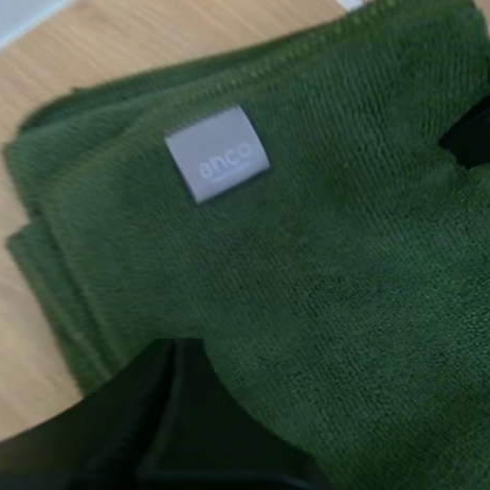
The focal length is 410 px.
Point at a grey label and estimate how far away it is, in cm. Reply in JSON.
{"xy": [218, 152], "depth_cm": 15.3}
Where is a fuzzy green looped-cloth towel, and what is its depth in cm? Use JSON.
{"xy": [364, 288], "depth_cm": 15.8}
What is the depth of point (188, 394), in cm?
8.6
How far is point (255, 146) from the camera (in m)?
0.156
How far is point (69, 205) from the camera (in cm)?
15.2
